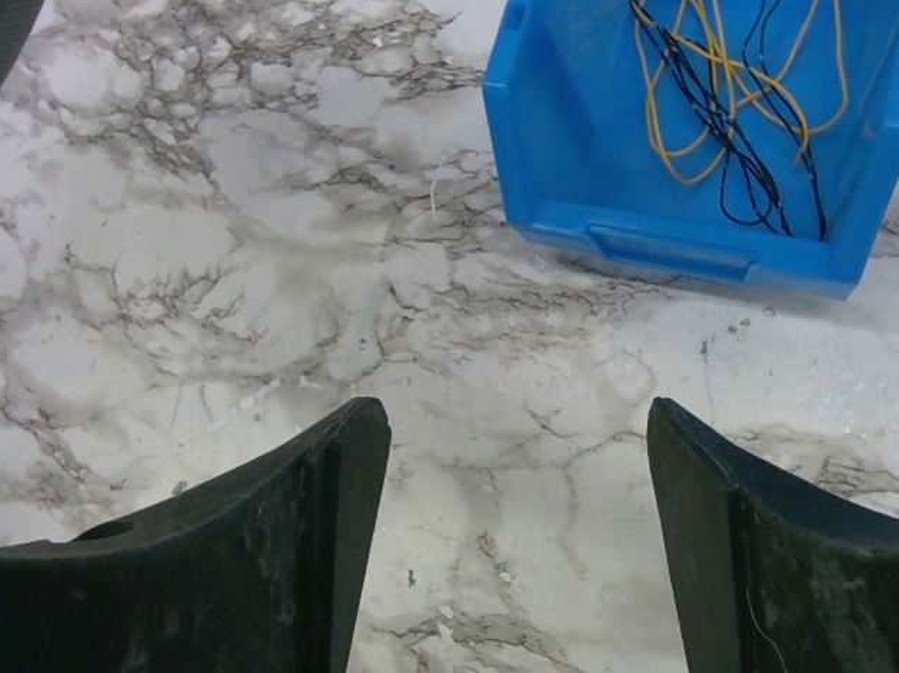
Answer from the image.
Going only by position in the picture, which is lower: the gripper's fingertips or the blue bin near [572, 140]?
the gripper's fingertips
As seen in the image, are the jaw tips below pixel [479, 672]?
no
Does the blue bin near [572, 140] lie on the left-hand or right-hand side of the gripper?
right
